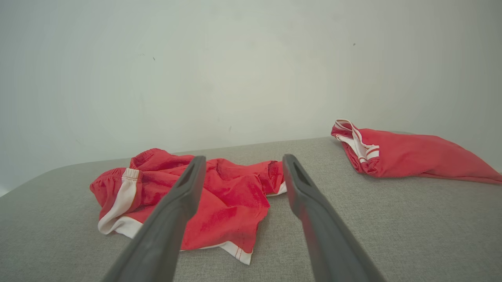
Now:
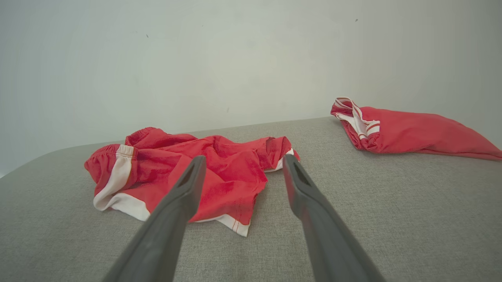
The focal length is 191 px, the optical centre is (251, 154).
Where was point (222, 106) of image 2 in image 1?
[225, 125]
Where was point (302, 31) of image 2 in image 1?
[302, 55]
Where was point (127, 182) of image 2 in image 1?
[132, 205]
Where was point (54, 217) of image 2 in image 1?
[58, 239]
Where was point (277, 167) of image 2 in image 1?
[280, 191]
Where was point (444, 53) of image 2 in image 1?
[440, 75]
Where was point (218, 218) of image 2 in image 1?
[221, 245]
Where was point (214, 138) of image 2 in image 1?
[217, 161]
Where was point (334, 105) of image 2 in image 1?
[334, 127]
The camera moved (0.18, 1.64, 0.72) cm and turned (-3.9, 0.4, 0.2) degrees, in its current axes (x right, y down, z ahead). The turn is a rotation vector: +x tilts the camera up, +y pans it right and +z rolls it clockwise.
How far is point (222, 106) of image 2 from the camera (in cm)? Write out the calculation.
In image 1: (225, 125)
Lens distortion: small
Corrected for the turn = (225, 125) rotated by (3.9, -0.4, -0.2) degrees = (223, 112)
Shift in y = 112 - 106 = 6 px, too small to triangulate
Depth ~ 62.1 cm
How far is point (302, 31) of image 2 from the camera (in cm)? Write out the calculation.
In image 1: (302, 55)
Lens distortion: small
Corrected for the turn = (302, 55) rotated by (3.9, -0.4, -0.2) degrees = (302, 38)
Shift in y = 38 - 31 = 7 px, too small to triangulate
Depth ~ 51.1 cm
